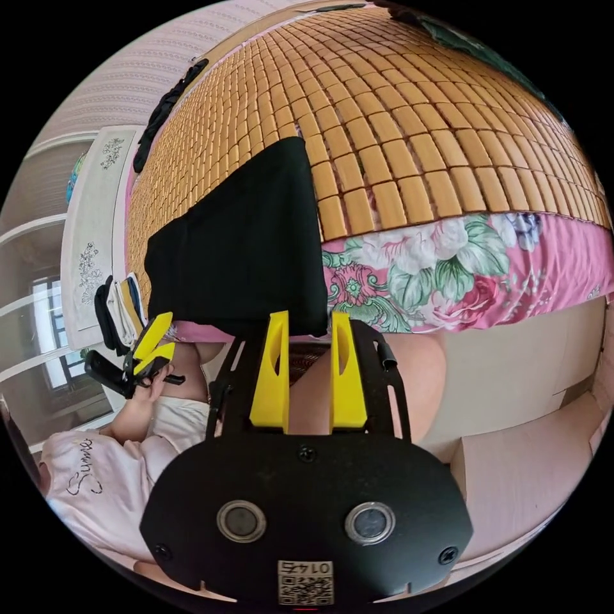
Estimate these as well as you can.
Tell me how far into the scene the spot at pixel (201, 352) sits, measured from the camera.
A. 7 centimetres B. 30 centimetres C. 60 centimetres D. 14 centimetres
C
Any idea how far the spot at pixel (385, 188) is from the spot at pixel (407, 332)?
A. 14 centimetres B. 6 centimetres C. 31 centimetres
A
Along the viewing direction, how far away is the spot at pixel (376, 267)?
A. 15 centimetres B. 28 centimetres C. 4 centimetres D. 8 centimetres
A
